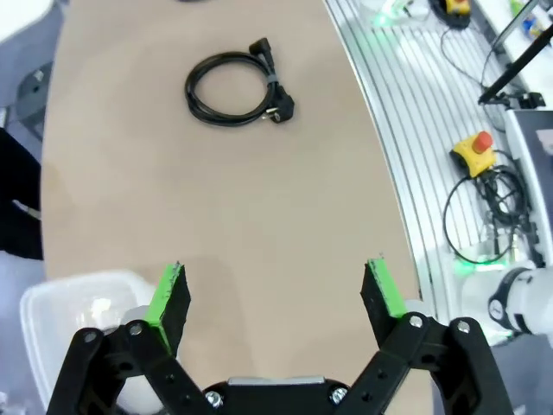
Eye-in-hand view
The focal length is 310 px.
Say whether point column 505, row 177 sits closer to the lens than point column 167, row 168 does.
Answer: nope
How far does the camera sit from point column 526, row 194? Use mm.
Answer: Around 598 millimetres.
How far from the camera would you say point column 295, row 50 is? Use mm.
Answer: 510 millimetres.
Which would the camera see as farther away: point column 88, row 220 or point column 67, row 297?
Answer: Point column 88, row 220, it's more distant.
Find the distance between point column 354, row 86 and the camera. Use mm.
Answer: 497 millimetres.
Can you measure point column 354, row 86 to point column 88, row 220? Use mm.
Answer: Around 501 millimetres, point to point.
